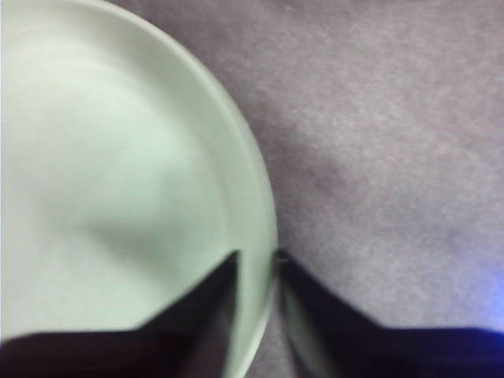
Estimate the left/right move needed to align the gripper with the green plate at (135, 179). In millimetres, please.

left by 58 mm

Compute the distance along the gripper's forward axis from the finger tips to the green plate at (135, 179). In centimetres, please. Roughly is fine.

5 cm

